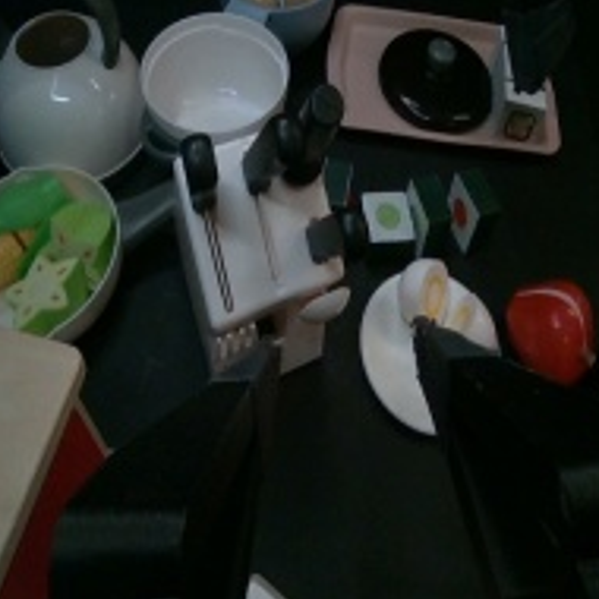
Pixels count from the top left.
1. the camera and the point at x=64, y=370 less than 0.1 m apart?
No
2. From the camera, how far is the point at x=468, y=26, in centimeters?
53.3 cm
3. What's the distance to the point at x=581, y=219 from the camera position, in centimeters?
41.8 cm
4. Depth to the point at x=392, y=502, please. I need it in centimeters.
30.5 cm
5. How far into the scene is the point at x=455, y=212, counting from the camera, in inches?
15.4 in
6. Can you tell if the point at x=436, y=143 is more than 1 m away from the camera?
No
